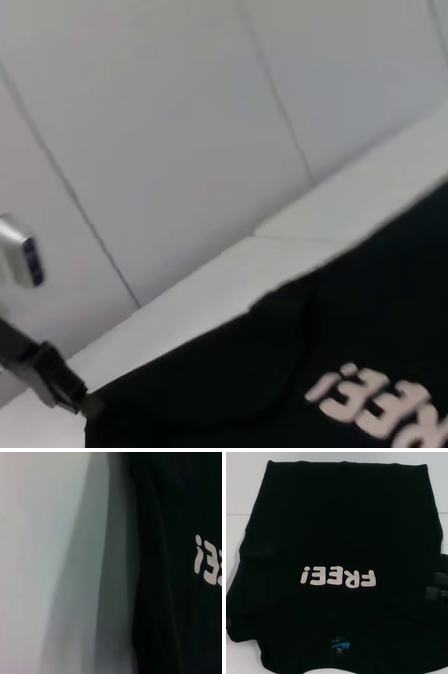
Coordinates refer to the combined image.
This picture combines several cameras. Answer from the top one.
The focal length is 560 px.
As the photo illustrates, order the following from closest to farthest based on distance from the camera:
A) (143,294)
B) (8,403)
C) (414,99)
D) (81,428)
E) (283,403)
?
(283,403) < (81,428) < (8,403) < (143,294) < (414,99)

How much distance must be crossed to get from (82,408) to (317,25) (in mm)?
758

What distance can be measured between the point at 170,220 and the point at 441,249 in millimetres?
478

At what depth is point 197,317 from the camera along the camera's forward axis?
732 millimetres

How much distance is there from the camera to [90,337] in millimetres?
899

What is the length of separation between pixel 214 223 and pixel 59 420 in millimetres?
421

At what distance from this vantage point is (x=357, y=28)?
104.6 centimetres

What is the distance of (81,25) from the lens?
0.854 meters

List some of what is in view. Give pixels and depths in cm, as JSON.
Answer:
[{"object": "white wall", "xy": [185, 113], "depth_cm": 93.0}]

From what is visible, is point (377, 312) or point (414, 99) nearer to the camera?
point (377, 312)

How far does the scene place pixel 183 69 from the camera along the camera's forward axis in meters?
0.922

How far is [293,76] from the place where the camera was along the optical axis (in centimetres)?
100.4

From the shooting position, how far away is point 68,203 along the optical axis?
2.855ft

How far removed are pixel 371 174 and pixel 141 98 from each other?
39.4cm

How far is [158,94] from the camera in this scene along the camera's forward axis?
910mm

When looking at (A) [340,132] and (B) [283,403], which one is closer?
(B) [283,403]

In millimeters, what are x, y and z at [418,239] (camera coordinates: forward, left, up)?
(626, -219, -17)

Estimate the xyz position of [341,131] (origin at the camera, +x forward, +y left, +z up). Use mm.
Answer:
(1062, -224, 176)
